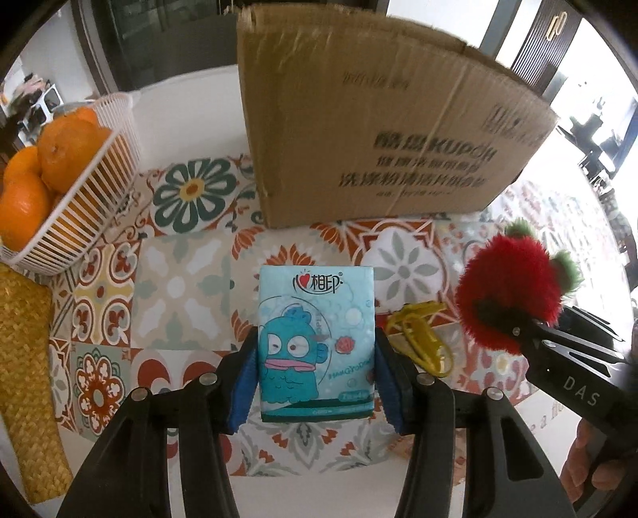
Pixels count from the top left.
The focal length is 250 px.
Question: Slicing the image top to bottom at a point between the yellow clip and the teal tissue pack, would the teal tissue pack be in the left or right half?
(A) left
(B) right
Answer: (A) left

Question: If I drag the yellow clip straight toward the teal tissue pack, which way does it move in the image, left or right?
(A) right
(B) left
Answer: (B) left

